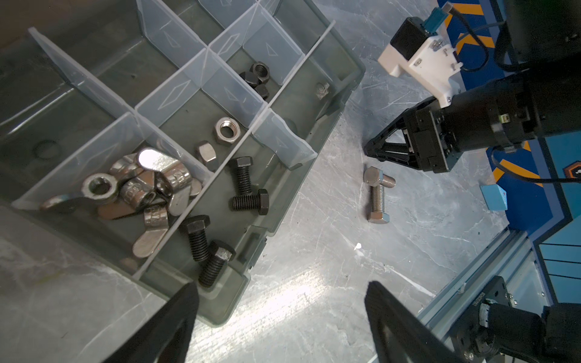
| closer_to_gripper the small black screw at (241, 164) vs the pale divider at (257, 34) | the small black screw |
